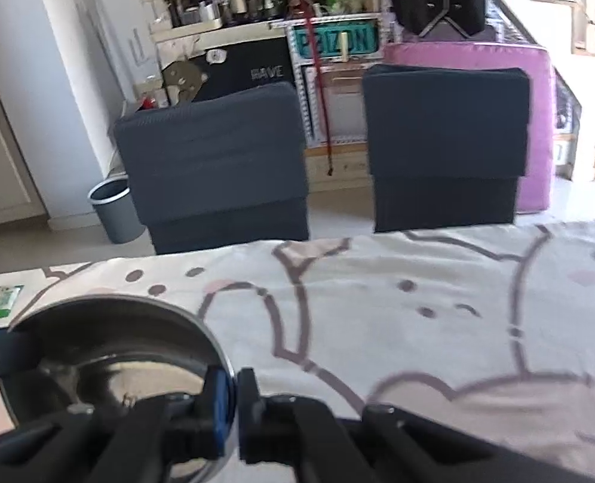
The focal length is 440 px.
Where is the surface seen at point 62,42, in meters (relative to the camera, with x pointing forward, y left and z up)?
(1.721, 1.056, 0.963)

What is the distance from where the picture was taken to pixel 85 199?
2.165 metres

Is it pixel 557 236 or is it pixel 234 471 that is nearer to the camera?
pixel 234 471

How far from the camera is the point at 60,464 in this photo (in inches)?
2.33

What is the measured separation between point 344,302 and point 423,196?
2.023 feet

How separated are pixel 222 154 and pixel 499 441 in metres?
0.742

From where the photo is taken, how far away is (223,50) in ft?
6.040

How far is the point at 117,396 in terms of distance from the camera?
0.179 m

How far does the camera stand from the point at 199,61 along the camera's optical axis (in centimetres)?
187.4

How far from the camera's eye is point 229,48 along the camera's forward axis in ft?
6.012

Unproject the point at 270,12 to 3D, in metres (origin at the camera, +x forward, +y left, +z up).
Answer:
(1.761, 0.085, 1.005)

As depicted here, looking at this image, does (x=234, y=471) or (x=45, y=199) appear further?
(x=45, y=199)

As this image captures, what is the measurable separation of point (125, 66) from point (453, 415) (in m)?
2.455

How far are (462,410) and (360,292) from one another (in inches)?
7.12

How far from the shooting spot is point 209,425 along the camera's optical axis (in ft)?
0.287

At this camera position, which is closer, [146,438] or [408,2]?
[146,438]

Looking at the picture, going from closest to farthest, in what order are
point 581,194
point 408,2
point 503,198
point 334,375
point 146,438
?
point 146,438
point 334,375
point 503,198
point 408,2
point 581,194

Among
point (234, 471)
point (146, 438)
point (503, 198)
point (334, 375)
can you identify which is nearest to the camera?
point (146, 438)

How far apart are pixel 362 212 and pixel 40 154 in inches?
64.49

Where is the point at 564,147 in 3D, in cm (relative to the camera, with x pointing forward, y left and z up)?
(200.9, -142.3, 51.3)

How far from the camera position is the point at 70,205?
2180mm

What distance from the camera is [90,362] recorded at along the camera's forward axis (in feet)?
0.605

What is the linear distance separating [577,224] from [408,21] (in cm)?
139.5
